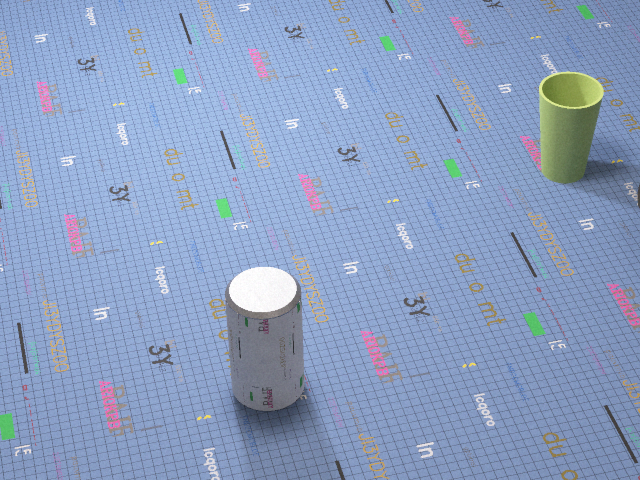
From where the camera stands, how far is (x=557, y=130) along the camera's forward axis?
1606 millimetres

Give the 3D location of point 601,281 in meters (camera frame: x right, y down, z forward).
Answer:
(0.275, 0.040, 1.538)

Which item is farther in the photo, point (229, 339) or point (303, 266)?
point (303, 266)

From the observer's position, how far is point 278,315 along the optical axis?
133.7 centimetres

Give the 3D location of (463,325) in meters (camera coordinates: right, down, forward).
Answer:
(0.136, 0.081, 1.494)

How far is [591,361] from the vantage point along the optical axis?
1455mm

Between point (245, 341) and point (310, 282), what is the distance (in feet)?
0.657

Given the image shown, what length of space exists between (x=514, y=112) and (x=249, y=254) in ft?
1.215

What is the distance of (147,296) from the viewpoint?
153.3 cm

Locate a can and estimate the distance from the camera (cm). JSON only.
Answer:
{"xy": [265, 338], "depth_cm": 134.9}

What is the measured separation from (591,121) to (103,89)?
22.13 inches

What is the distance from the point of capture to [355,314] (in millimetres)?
1508

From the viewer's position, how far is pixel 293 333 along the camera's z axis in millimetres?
1362

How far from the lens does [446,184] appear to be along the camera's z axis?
1.657 meters

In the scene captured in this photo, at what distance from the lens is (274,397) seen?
139.8 centimetres

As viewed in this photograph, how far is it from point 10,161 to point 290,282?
474mm

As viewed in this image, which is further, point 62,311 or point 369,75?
point 369,75
